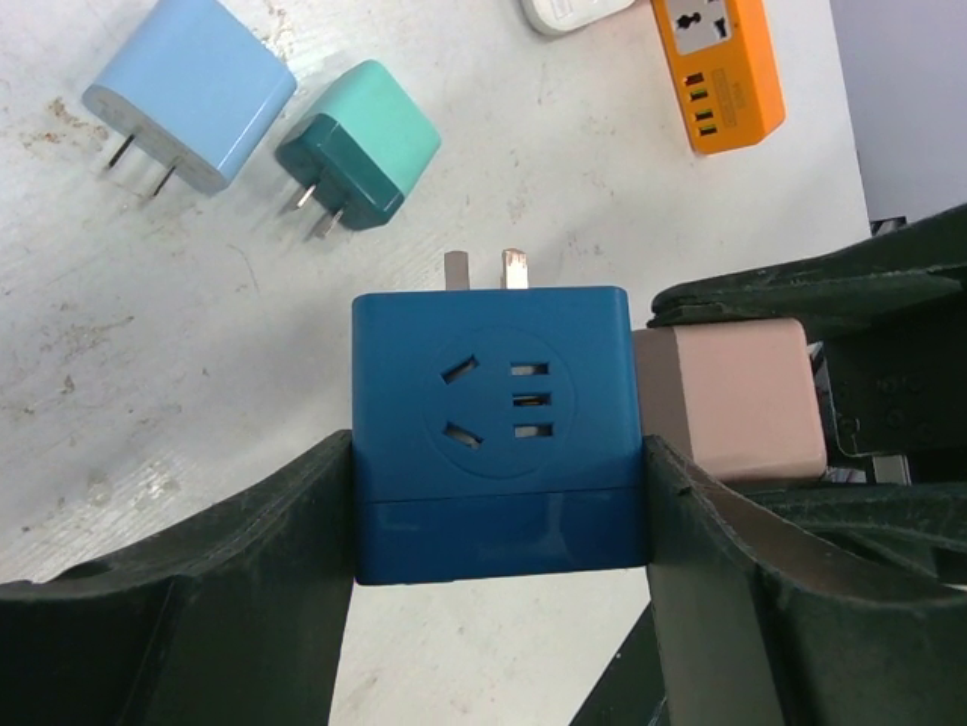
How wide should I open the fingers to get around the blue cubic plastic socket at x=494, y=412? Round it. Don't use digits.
six centimetres
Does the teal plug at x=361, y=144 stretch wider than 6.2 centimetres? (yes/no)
no
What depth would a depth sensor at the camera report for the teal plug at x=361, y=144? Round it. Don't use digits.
twenty-two centimetres
